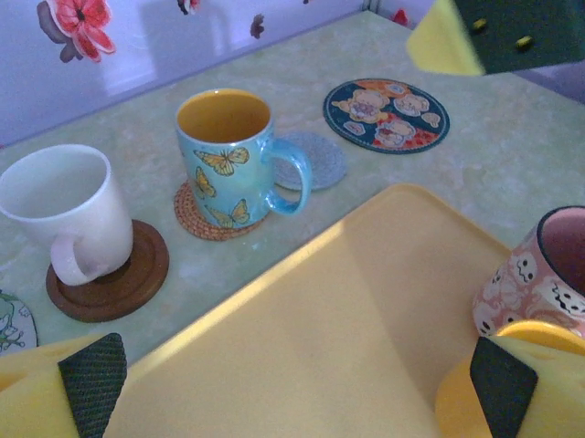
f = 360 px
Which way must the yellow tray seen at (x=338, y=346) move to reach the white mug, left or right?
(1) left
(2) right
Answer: 1
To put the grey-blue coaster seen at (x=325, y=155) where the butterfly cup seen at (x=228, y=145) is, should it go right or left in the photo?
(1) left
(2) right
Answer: 1
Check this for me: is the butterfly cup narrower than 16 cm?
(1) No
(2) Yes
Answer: 2
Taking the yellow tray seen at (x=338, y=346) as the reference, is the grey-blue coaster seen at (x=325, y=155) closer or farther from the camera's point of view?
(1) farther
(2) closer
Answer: 1
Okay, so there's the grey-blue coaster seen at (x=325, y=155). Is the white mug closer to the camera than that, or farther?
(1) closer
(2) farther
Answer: 1
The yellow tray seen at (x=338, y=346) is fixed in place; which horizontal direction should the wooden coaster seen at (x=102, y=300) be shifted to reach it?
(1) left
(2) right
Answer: 2
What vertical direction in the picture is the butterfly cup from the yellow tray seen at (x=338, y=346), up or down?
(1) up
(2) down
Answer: 1
